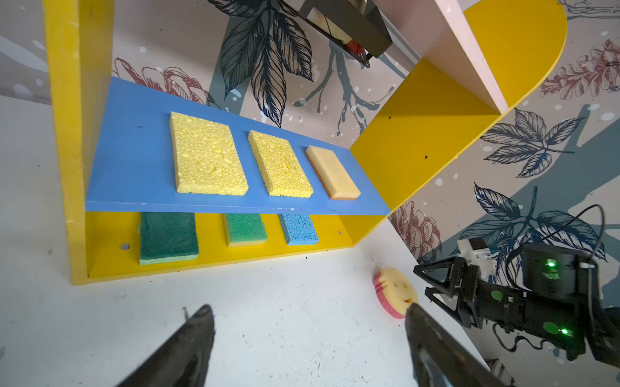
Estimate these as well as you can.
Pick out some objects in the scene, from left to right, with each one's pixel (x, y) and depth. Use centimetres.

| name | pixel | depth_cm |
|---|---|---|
| yellow and blue shelf | [115, 164] | 21.4 |
| green sponge | [166, 237] | 30.6 |
| yellow sponge | [207, 161] | 26.1 |
| green sponge | [241, 229] | 38.2 |
| yellow sponge | [282, 173] | 32.9 |
| blue sponge | [298, 229] | 46.8 |
| beige sponge | [337, 183] | 39.3 |
| pink and yellow sponge | [395, 292] | 49.3 |

